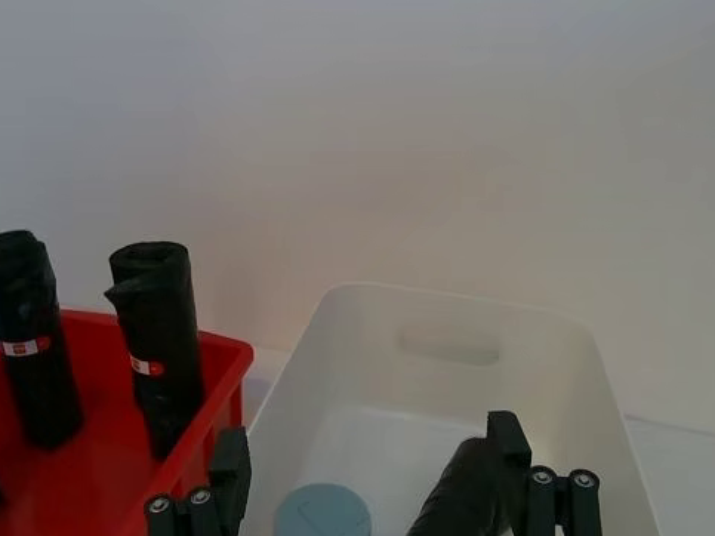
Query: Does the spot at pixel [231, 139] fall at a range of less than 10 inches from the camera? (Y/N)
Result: N
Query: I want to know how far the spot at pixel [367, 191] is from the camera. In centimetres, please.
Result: 46.3 centimetres
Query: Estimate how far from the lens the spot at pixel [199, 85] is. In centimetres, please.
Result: 45.8 centimetres
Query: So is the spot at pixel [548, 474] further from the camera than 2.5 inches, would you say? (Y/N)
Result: Y
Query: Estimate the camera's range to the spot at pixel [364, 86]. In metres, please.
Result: 0.427 metres
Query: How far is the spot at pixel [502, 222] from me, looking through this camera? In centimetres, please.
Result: 44.7 centimetres
